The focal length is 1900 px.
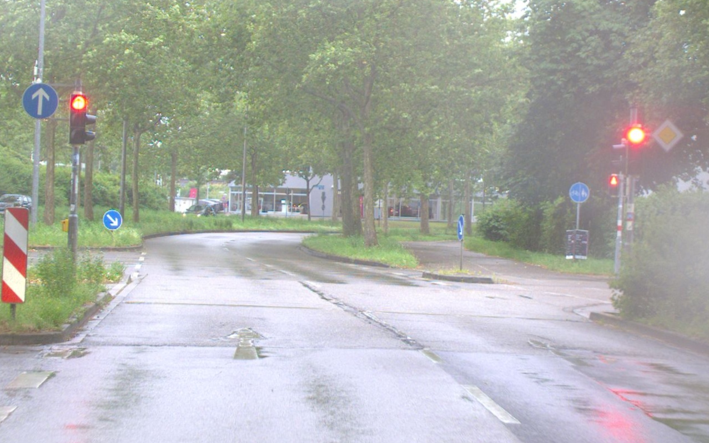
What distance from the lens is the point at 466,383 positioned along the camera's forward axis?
646 inches

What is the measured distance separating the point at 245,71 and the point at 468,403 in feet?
172

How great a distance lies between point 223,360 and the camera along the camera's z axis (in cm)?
1841

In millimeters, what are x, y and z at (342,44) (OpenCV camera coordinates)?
(-405, -5733, 62124)

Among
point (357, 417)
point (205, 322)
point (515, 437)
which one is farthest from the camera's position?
point (205, 322)

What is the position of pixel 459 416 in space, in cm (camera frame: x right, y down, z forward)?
(77, 142, 1393)

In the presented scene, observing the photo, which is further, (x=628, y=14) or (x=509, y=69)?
(x=628, y=14)

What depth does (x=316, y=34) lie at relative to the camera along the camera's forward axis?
209ft

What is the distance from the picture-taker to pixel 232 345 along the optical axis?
20042 millimetres

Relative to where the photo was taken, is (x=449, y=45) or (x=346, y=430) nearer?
(x=346, y=430)

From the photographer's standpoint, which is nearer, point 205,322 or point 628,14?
point 205,322

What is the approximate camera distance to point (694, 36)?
58.4 m

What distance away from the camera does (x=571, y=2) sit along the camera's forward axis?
220ft

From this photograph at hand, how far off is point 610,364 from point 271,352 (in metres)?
3.47

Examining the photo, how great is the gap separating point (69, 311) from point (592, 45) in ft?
163

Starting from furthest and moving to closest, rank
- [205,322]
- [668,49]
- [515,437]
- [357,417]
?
[668,49], [205,322], [357,417], [515,437]

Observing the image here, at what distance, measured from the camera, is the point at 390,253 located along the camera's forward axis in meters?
59.3

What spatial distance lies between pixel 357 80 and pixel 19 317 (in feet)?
171

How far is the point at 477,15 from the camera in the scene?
225ft

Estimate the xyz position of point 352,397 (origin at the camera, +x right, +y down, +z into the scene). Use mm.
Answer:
(-12, 1405, 15303)

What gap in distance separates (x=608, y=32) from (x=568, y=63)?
1.74m

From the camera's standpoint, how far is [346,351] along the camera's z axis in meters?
19.6

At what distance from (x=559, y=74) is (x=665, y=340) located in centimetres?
4294
